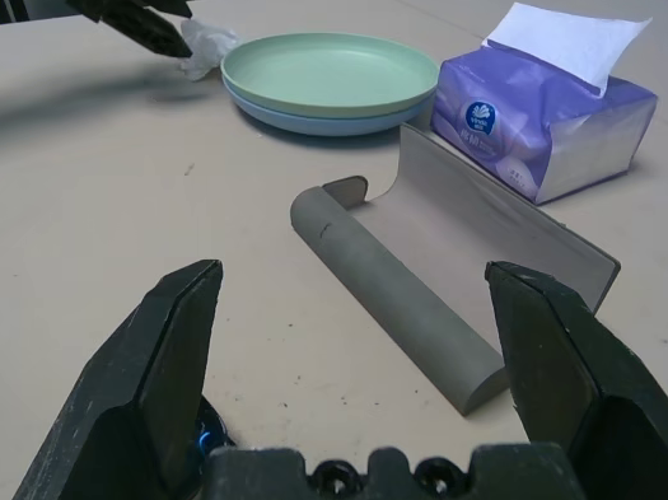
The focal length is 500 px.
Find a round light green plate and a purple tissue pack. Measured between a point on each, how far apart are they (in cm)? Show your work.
Round light green plate: at (302, 74), depth: about 46.7 cm
Purple tissue pack: at (551, 135), depth: about 30.8 cm
Gap in the image plane: about 17.8 cm
Depth gap = 46.7 - 30.8 = 15.9 cm
Straight-line distance = sqrt(gap in the image plane^2 + depth gap^2) = sqrt(17.8^2 + 15.9^2) = 23.9 cm
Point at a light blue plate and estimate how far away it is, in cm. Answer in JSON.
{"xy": [325, 127], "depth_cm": 37.2}
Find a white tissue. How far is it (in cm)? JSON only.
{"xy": [584, 46], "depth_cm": 33.1}
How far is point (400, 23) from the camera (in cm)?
62.0
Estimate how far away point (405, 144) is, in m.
0.313
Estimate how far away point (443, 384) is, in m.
0.217
